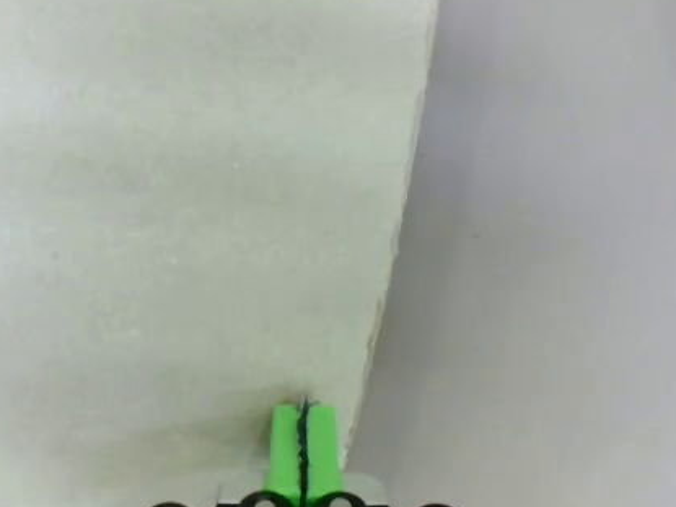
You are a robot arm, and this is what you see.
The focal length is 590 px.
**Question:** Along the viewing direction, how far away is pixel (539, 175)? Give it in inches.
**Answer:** 8.2 inches

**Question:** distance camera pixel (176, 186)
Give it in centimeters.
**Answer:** 13.3 centimeters

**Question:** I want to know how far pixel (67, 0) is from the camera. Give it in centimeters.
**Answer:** 11.3 centimeters

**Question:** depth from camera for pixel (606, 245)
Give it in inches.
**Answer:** 8.6 inches

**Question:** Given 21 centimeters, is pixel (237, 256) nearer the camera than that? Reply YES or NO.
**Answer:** YES

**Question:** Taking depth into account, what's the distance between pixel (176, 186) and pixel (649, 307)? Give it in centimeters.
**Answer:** 20.3 centimeters

